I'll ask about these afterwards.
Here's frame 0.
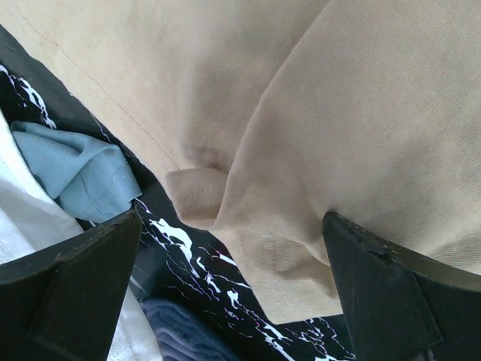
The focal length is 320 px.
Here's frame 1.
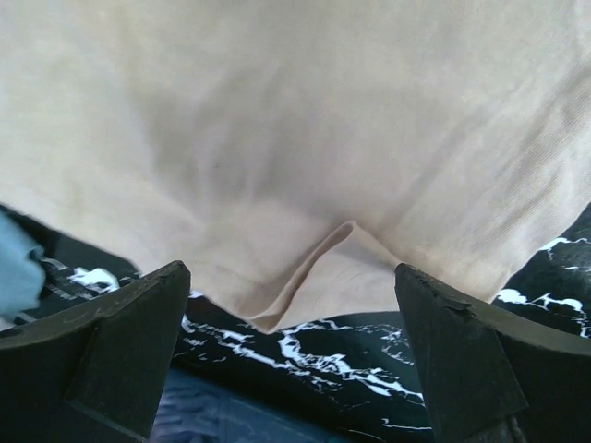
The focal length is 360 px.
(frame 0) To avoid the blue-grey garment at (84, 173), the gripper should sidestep right.
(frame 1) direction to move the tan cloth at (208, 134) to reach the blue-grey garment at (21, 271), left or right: left
